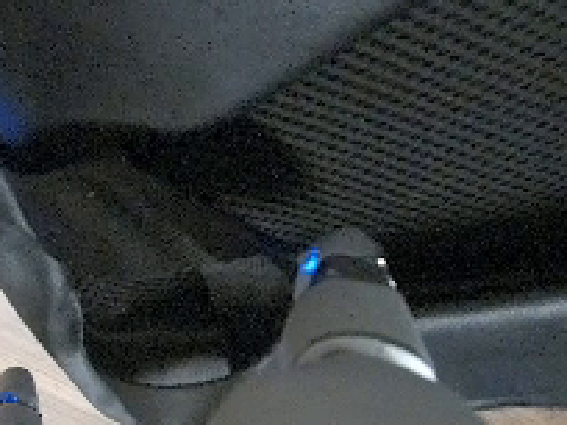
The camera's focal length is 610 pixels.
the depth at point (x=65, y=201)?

14.1 cm

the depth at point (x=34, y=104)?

12.4 cm

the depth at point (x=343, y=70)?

15.4 cm

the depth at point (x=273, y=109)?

15.6 cm

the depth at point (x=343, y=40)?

13.1 cm

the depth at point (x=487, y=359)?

19.5 cm

